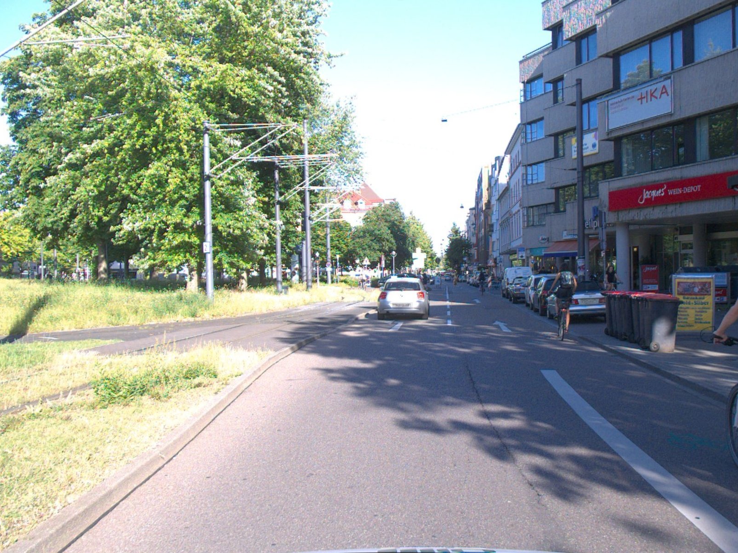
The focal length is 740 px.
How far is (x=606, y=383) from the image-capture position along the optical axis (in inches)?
417

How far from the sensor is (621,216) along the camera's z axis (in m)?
34.5

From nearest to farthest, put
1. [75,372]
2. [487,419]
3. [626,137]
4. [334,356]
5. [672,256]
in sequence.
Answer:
[487,419], [75,372], [334,356], [626,137], [672,256]

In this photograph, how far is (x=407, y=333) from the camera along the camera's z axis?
1966 centimetres

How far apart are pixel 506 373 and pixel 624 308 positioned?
6199mm

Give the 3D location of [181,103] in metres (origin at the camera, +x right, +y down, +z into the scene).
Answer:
(-7.63, -6.68, 30.54)

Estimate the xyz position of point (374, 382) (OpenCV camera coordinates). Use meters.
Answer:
(0.08, 1.46, 10.77)

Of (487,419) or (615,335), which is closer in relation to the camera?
(487,419)

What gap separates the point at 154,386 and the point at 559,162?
4988 centimetres

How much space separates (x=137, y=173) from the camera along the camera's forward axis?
107ft

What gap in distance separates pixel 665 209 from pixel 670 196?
75 centimetres

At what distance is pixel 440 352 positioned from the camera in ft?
49.4

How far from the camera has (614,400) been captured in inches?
357

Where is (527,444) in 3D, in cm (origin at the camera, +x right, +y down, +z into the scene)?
(147, 148, 683)

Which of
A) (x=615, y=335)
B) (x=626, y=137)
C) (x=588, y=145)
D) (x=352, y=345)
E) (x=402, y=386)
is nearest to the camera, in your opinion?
(x=402, y=386)

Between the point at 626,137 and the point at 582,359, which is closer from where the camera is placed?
the point at 582,359

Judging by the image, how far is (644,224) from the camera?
3992 centimetres

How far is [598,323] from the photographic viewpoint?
22.5 m

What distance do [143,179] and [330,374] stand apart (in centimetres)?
2314

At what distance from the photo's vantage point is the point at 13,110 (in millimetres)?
42516

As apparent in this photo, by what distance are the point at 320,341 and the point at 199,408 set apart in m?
9.61

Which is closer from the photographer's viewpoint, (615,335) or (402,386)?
(402,386)

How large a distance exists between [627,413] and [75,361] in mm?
9869
